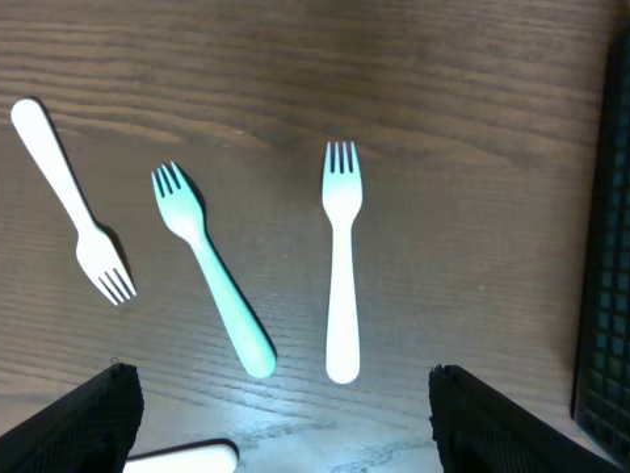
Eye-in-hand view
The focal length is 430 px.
Q: Next, the distance between the point at x=211, y=100 and the point at x=303, y=230. (Unit: cm) Use a full sentence.
A: Between the point at x=211, y=100 and the point at x=303, y=230, the distance is 11.0 cm.
Q: I need to know if the point at x=303, y=230 is closer than 21 cm to the camera. Return a boolean.
A: false
Q: Please tell me the depth of the point at x=211, y=100 as seen from the camera. (Unit: cm) Use a full sentence.
A: From the viewpoint of this photo, the point at x=211, y=100 is 29.1 cm away.
Q: The point at x=431, y=435 is how far from the point at x=587, y=74? (Unit: cm) Use a full sentence.
A: The real-world distance between the point at x=587, y=74 and the point at x=431, y=435 is approximately 26.2 cm.
Q: i need the depth for the point at x=251, y=117
(Unit: cm) Use a full sentence.
A: The range from the camera to the point at x=251, y=117 is 29.1 cm.
Q: Let me know the depth of the point at x=565, y=44. (Unit: cm) Use a full sentence.
A: In camera coordinates, the point at x=565, y=44 has a depth of 29.6 cm.
